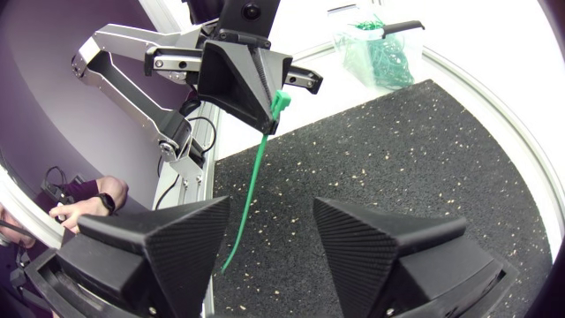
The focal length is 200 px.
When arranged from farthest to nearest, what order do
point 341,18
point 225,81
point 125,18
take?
1. point 125,18
2. point 341,18
3. point 225,81

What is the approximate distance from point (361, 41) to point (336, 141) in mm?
211

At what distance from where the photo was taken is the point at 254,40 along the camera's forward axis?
0.505ft

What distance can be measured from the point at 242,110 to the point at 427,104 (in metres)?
0.415

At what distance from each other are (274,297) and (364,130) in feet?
1.081

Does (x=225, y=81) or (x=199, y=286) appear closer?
(x=199, y=286)

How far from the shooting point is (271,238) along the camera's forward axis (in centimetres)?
29.5

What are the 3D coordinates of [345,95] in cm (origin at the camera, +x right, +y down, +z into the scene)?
(17.8, -13.3, 46.8)

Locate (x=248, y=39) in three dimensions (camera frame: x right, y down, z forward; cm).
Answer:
(-2.2, -9.3, 15.2)

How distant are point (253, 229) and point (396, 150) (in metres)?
0.281

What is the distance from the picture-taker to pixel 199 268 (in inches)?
2.81

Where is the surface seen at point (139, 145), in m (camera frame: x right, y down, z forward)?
(-1.130, -0.031, 1.419)

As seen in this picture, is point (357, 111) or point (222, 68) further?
point (357, 111)

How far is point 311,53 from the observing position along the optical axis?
66.3 cm

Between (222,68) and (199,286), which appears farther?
(222,68)

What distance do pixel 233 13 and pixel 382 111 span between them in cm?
35.1

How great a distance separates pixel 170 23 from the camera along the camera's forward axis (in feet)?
1.624

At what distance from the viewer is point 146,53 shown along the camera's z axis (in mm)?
118

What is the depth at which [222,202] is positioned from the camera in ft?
0.325

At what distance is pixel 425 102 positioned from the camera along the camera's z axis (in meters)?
0.340

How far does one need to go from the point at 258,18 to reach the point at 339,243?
180 mm

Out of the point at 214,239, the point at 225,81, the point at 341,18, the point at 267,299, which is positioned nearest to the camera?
the point at 214,239

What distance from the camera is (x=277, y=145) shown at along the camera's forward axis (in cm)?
42.8
